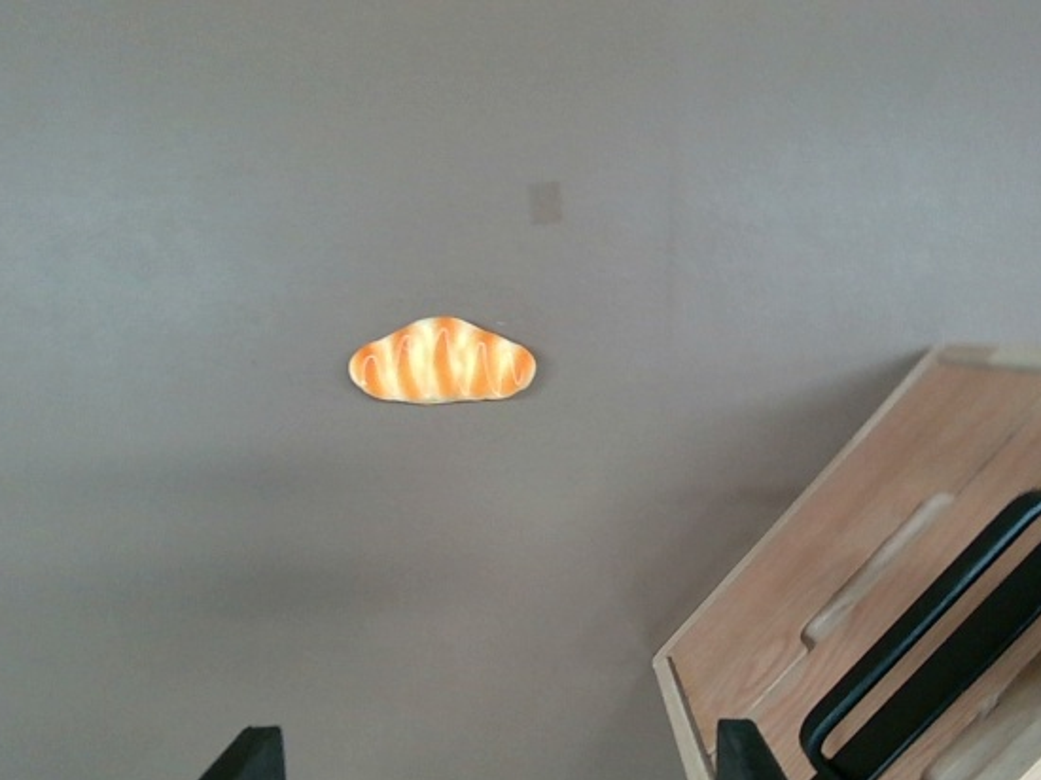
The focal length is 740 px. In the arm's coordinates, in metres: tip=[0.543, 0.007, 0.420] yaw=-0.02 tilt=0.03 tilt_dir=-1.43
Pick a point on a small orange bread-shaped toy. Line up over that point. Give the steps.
Small orange bread-shaped toy: pixel (438, 360)
Where the gripper would land: (529, 432)
Error right in the picture: about -0.063 m
Error up in the picture: about 0.057 m
Picture right, in the arm's axes = (cos(yaw), sin(yaw)) = (cos(-0.02), sin(-0.02)) = (1.000, -0.020)
Picture up, in the arm's axes = (-sin(yaw), cos(yaw)) = (0.020, 1.000)
Move = error right * picture right + error up * picture up = -0.063 * (1.000, -0.020) + 0.057 * (0.020, 1.000) = (-0.062, 0.058) m
Goal = tip + move = (0.543, 0.007) + (-0.062, 0.058) = (0.481, 0.065) m
Distance to move = sqrt((-0.062)^2 + 0.058^2) = 0.085 m
Lined up before moving (within 0.02 m)? 0.085 >= 0.02, so no
